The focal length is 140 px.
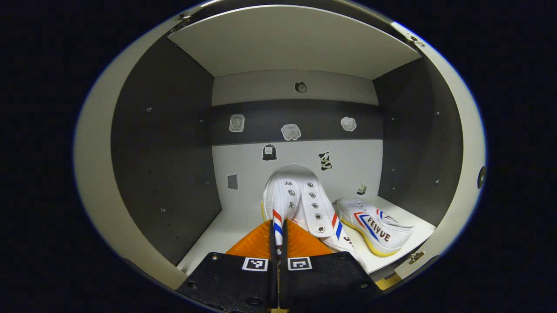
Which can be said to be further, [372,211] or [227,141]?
[227,141]

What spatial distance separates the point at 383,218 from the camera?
17.4cm

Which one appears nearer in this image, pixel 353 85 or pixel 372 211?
pixel 372 211

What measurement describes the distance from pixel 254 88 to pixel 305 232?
1.063ft

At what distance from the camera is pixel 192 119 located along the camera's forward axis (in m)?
0.230

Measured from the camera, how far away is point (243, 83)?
281mm

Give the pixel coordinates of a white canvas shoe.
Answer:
[304,195]

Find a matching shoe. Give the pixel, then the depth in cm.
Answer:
(377, 226), 15.1 cm

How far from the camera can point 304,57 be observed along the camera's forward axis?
0.237 meters

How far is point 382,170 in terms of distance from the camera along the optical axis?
0.330 m

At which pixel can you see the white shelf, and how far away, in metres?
(209, 241), 0.203 metres

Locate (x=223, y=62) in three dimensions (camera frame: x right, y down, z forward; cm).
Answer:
(-12.7, -24.8, 22.9)

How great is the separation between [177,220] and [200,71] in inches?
13.65

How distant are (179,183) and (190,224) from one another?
94mm

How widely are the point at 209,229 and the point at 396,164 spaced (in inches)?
19.22

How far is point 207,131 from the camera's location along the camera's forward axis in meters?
0.293

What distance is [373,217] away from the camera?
177 mm

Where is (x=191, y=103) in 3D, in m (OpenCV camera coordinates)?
(-0.172, -0.121, 0.217)

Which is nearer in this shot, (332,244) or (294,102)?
(332,244)

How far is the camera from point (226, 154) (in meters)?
0.313
